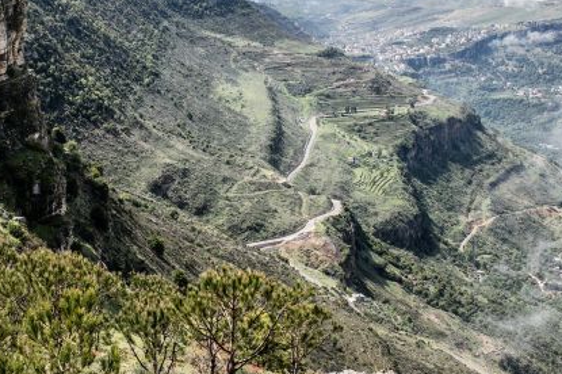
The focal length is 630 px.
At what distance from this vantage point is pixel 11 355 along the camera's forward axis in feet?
70.6

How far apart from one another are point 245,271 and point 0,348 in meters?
11.0

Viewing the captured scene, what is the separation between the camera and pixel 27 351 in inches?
889

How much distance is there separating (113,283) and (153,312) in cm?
1200

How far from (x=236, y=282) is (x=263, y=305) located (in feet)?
10.5

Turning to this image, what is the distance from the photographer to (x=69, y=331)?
22278mm

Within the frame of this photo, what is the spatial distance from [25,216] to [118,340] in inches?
1378

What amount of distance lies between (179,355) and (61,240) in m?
35.6

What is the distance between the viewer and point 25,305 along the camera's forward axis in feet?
99.5

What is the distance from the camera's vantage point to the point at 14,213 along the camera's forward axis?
69.6 meters

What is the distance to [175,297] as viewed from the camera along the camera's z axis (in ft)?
99.5

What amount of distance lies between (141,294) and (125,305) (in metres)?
3.89

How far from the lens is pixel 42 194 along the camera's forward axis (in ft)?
251

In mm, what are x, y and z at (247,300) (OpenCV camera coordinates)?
(-1584, 5028, 28697)

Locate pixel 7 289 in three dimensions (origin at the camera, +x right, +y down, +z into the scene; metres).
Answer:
(-13.72, 5.16, 30.70)

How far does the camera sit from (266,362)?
37.4m

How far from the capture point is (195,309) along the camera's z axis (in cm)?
2881

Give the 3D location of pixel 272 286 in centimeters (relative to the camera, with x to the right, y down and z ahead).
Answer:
(-46, 457, 2978)
